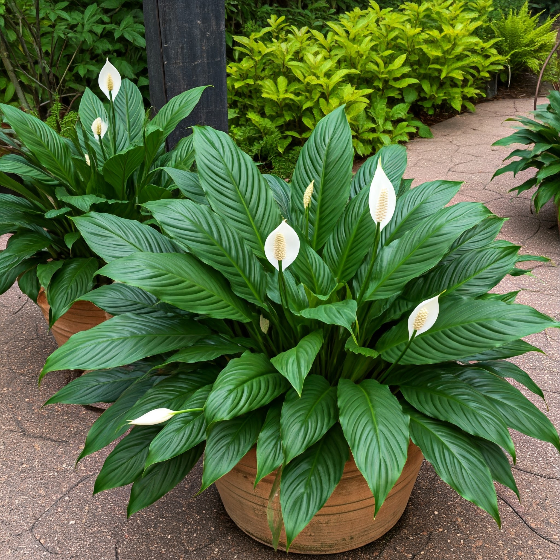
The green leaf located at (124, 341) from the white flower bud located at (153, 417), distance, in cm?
Around 35.1cm
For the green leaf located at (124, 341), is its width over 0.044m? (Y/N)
Y
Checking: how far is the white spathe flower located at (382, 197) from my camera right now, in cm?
Around 168.1cm
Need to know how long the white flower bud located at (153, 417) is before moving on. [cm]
Around 8.3cm
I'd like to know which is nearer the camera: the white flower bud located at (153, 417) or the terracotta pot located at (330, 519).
The white flower bud
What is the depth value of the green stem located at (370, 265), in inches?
Around 75.7in
